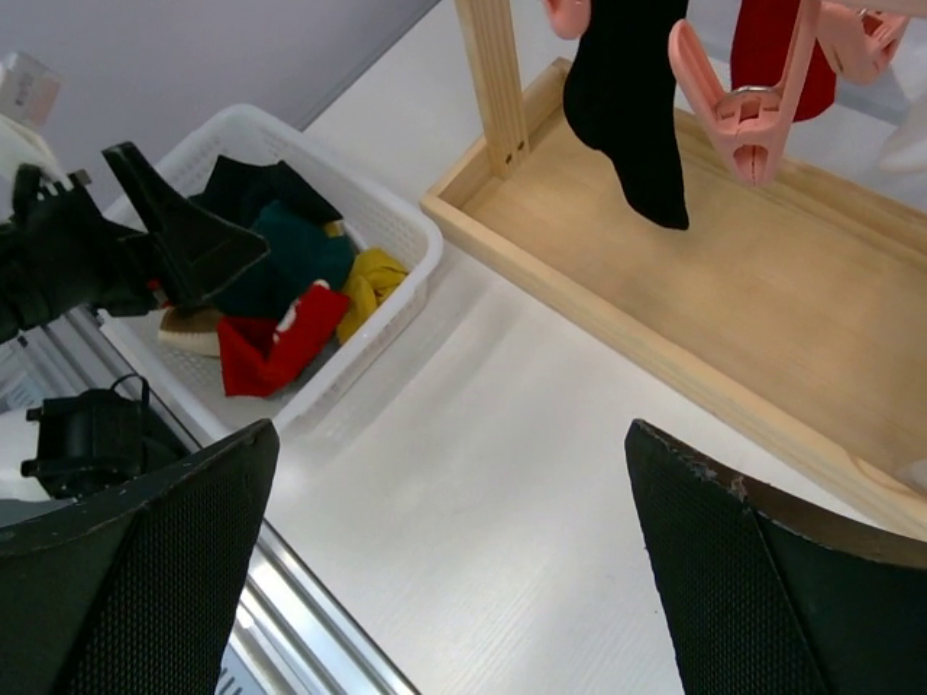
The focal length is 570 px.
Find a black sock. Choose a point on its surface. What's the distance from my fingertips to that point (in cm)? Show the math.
Where the fingertips would meet: pixel (449, 429), depth ≈ 14.9 cm
Black sock: pixel (619, 90), depth ≈ 40.2 cm
Forward = object depth − fingertip depth = 40.2 − 14.9 = 25.3 cm
Right of the fingertips ≈ 11.5 cm
Down from the fingertips ≈ -20.7 cm
Total distance = √(forward² + right² + down²) = √(25.3² + 11.5² + (-20.7)²) = 34.7 cm
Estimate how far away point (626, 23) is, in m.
0.367
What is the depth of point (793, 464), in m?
0.454
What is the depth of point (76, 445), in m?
0.444
